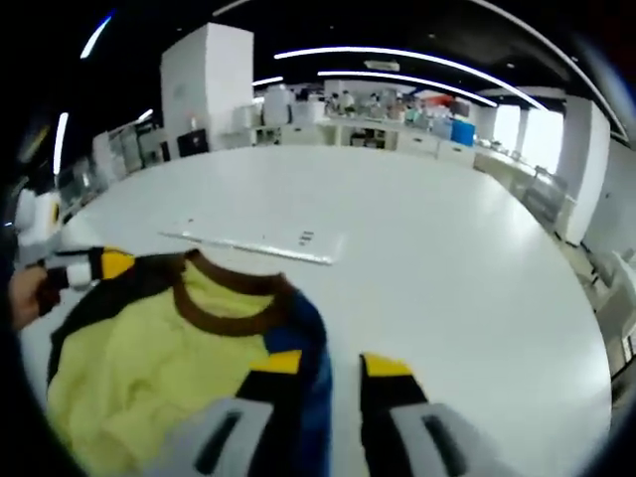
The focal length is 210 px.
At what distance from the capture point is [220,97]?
5.797ft

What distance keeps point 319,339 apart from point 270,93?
2.352 m

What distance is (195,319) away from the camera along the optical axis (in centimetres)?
14.4

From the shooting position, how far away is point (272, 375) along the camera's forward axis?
7.9 cm

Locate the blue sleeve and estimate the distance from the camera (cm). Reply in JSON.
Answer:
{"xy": [303, 328], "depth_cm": 12.6}

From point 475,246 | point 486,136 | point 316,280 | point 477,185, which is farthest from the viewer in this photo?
point 486,136

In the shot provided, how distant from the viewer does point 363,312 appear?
16.3 cm

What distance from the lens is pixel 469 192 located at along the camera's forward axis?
15.36 inches

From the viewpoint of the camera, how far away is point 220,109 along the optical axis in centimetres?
185.1

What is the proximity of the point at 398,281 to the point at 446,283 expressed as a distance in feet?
0.171

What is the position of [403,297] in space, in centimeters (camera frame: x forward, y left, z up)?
(17.4, -6.7, -3.8)

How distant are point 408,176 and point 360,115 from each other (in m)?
4.984

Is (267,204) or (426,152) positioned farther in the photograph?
(426,152)

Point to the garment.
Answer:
(149, 358)

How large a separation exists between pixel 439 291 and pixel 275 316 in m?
0.148

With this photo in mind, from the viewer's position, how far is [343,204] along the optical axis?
1.011 ft

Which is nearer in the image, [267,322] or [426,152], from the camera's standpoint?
[267,322]

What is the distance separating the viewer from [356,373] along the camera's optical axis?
4.88 inches

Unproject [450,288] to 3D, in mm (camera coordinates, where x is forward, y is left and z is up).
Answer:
(179, -121, -33)
